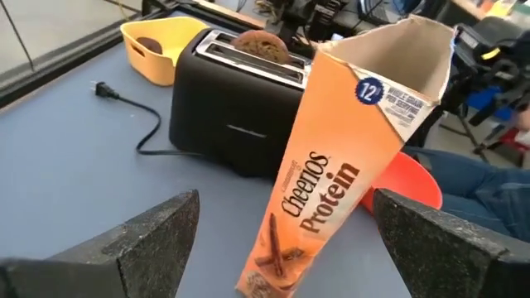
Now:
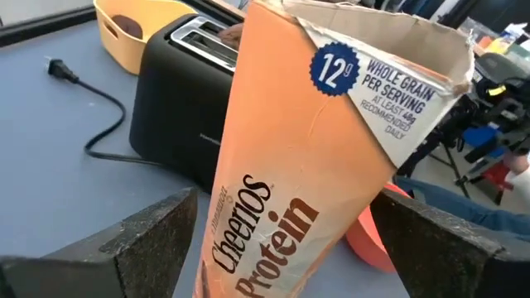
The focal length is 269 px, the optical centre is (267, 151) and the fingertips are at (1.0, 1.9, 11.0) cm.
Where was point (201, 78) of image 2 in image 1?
[226, 80]
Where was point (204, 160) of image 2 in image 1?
[235, 147]
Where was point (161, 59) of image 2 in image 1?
[191, 70]
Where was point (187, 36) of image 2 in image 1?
[208, 48]
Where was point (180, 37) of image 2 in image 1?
[203, 50]
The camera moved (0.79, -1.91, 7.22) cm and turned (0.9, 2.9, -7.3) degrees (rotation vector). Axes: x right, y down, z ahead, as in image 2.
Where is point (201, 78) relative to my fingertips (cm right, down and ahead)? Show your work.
Match in image 1: (226, 80)
Lens distortion: small
Corrected for the turn = (226, 80) rotated by (-0.9, -2.9, 7.3) degrees = (221, 78)
Parallax in x = 221 - 201 = 20 px
Pixels from centre = 221 - 267 = -46 px
Depth = (focal length * move right - pixels from centre * move ahead) / parallax = (269 * 0.79 - (-46) * 7.22) / 20 = (212.51 - (-332.12)) / 20 = 544.63 / 20 = 27.2 cm
Right of the camera = (x - centre x) * depth / focal length = (201 - 267) * 27.2 / 269 = -6.7 cm
Down from the camera = (y - centre y) * depth / focal length = (78 - 151) * 27.2 / 269 = -7.4 cm
From the fingertips = (right, down, depth) - fingertips = (-6.7, -7.4, 27.2) - (1.0, 1.9, 11.0) = (-7.7, -9.3, 16.2) cm
Would closing now pinch that exact spot? no
